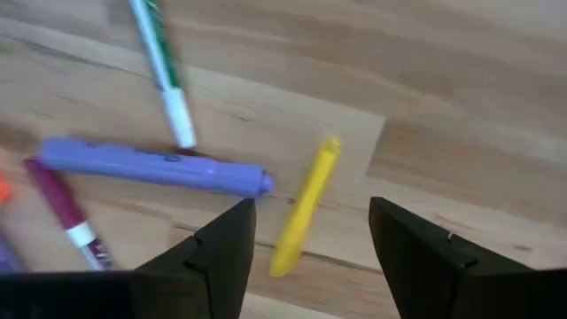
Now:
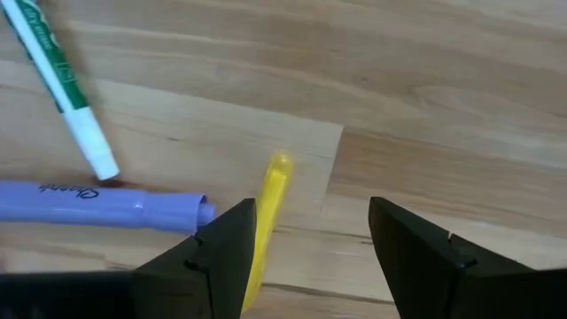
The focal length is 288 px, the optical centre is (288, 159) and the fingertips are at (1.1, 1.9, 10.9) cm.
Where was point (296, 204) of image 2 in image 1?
[340, 182]
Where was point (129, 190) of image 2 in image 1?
[204, 158]
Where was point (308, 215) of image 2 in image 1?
[349, 193]
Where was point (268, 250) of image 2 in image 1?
[312, 222]
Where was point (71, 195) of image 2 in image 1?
[158, 159]
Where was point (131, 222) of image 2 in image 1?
[204, 185]
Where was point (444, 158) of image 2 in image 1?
[471, 151]
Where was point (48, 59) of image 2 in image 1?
[158, 49]
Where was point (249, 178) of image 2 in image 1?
[302, 156]
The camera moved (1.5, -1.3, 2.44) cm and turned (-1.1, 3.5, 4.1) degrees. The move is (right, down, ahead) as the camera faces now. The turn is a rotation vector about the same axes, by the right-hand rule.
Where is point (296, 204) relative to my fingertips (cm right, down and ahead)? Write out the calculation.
Match in image 1: (340, 182)
Lens distortion: small
Without the rotation = (340, 182) rotated by (1.1, -3.5, -4.1) degrees = (323, 173)
Shift in y = 173 - 204 = -31 px
Pixels from centre = 173 - 159 = 14 px
Depth = (focal length · move down - pixels from centre · move ahead) / shift = (288 · (-1.3) - 14 · 2.44) / (-31) = (-374.4 - 34.16) / (-31) = -408.56 / (-31) = 13.2 cm
Right of the camera = (x - centre x) · depth / focal length = (296 - 288) · 13.2 / 288 = 0.4 cm
Down from the camera = (y - centre y) · depth / focal length = (204 - 159) · 13.2 / 288 = 2.1 cm
Offset = (right, down, depth) - fingertips = (0.4, 2.1, 13.2) - (1.1, 1.9, 10.9) = (-0.7, 0.2, 2.3) cm
Between the fingers? no
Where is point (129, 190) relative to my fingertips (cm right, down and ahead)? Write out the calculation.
Match in image 1: (204, 158)
Lens distortion: small
Without the rotation = (204, 158) rotated by (1.1, -3.5, -4.1) degrees = (184, 159)
Shift in x = 184 - 129 = 55 px
Pixels from centre = 184 - 288 = -104 px
Depth = (focal length · move right - pixels from centre · move ahead) / shift = (288 · 1.5 - (-104) · 2.44) / 55 = (432 - (-253.76)) / 55 = 685.76 / 55 = 12.5 cm
Right of the camera = (x - centre x) · depth / focal length = (129 - 288) · 12.5 / 288 = -6.9 cm
Down from the camera = (y - centre y) · depth / focal length = (190 - 159) · 12.5 / 288 = 1.3 cm
Offset = (right, down, depth) - fingertips = (-6.9, 1.3, 12.5) - (1.1, 1.9, 10.9) = (-8.0, -0.6, 1.6) cm
Between the fingers? no
